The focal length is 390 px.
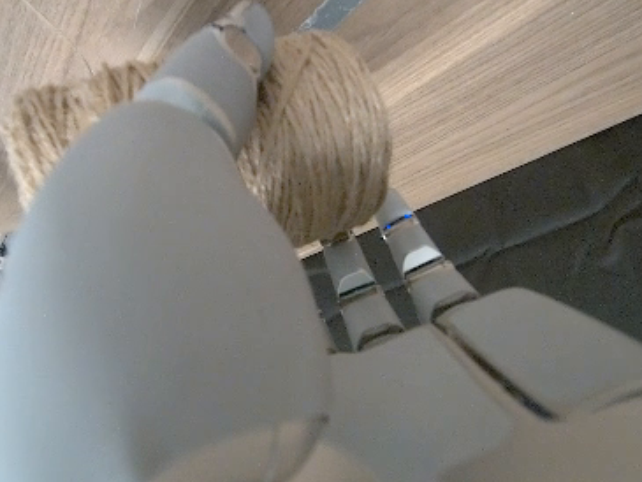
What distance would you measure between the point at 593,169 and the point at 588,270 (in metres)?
0.09

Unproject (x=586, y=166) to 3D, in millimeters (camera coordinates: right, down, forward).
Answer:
(237, -61, 400)

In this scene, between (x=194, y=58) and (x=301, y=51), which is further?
(x=301, y=51)

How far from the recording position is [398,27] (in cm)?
28.8

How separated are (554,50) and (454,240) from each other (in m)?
0.19

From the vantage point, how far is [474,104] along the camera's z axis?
35.9 cm

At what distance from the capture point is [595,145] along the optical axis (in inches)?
15.83

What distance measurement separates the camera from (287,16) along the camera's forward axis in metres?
0.27

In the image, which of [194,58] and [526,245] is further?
[526,245]

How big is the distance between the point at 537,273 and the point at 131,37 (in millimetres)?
387

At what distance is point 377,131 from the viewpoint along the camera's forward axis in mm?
121

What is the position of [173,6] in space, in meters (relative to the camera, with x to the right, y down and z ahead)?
(-0.098, -0.141, 0.253)

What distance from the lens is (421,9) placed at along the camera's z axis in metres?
0.28

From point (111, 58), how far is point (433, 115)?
0.27 metres

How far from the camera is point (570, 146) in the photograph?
415mm

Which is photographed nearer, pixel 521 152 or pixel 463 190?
pixel 521 152

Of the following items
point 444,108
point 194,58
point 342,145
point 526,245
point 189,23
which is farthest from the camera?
point 526,245

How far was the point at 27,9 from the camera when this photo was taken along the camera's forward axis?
24.1 centimetres

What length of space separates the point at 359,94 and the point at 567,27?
259mm

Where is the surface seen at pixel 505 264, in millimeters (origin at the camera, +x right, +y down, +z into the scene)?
(176, 23, 411)

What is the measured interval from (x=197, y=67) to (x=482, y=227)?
1.332ft

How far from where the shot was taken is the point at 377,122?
121 millimetres

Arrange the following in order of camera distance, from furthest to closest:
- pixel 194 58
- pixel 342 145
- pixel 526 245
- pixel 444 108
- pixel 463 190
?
pixel 463 190 → pixel 526 245 → pixel 444 108 → pixel 342 145 → pixel 194 58
